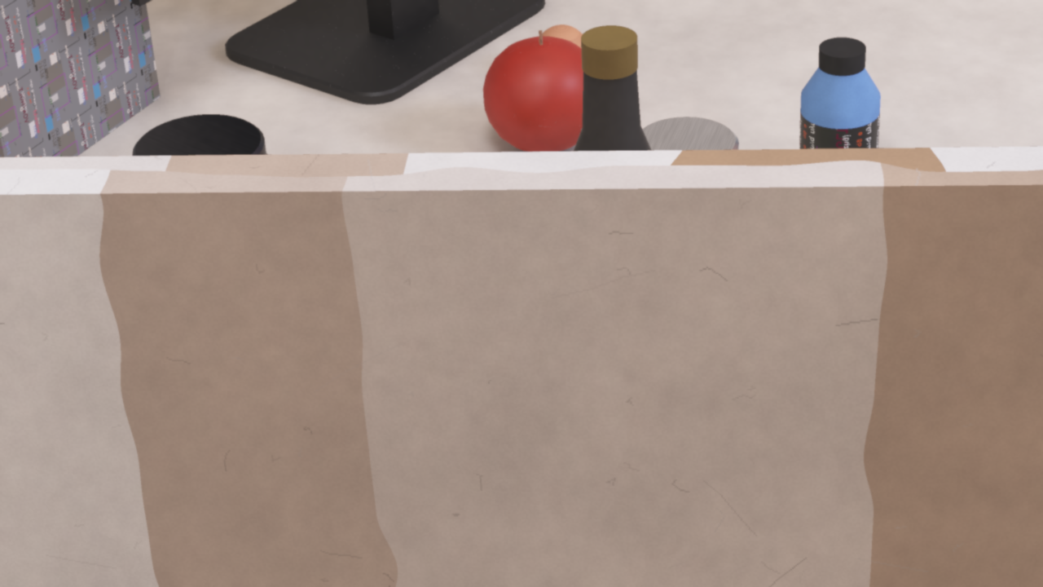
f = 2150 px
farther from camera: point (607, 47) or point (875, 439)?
Point (607, 47), I'd say.
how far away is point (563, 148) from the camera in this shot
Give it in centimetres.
Point (563, 148) sits about 149.1 centimetres away.
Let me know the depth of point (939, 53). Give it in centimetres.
Depth: 161.0 centimetres.
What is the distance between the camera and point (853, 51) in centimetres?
137.2 centimetres, roughly.
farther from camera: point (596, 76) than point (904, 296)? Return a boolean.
True
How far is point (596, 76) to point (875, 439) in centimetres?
That's roughly 56.6 centimetres.
